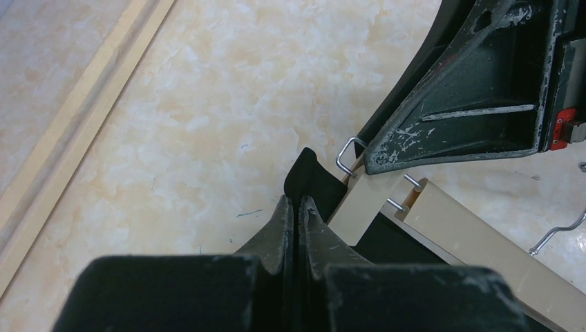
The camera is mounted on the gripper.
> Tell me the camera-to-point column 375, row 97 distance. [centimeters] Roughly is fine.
Somewhere near 30 centimetres.
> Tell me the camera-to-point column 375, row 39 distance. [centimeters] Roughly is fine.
Somewhere near 32 centimetres.
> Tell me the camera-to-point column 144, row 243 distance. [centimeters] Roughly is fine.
Somewhere near 27 centimetres.
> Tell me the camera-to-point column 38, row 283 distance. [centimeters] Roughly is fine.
Somewhere near 26 centimetres.
